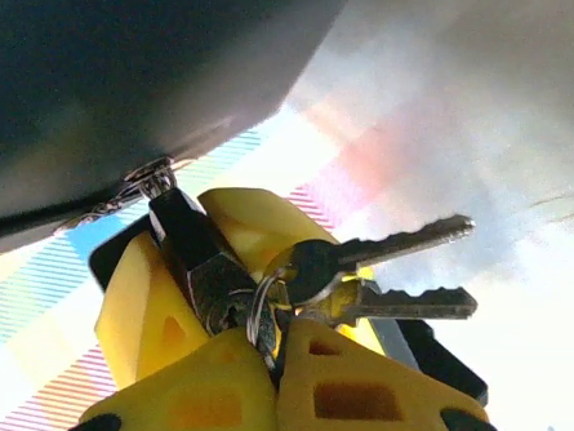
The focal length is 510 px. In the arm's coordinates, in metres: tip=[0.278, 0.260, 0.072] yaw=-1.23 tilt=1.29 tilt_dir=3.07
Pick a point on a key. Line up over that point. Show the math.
Key: pixel (317, 266)
Going straight down, the gripper lands at: (534, 164)
Error right in the picture ~ -0.007 m
Error up in the picture ~ -0.009 m
Picture right, in the arm's axes = (cos(yaw), sin(yaw)) = (cos(-1.23), sin(-1.23)) = (0.334, -0.942)
Picture up, in the arm's axes = (-sin(yaw), cos(yaw)) = (0.942, 0.334)
Move = error right * picture right + error up * picture up = -0.007 * (0.334, -0.942) + (-0.009) * (0.942, 0.334) = (-0.011, 0.004) m
Goal = tip + move = (0.278, 0.260) + (-0.011, 0.004) = (0.267, 0.264) m
Distance to move = sqrt((-0.011)**2 + 0.004**2) = 0.012 m
Lined up already (within 0.02 m)? 0.012 < 0.02, so yes
